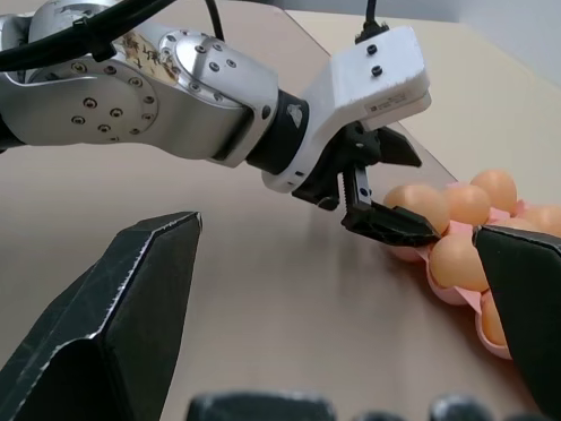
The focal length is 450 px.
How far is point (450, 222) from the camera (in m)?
0.320
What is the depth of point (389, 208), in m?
0.276
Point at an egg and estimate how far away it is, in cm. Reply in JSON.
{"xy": [454, 263], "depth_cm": 27.6}
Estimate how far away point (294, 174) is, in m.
0.260
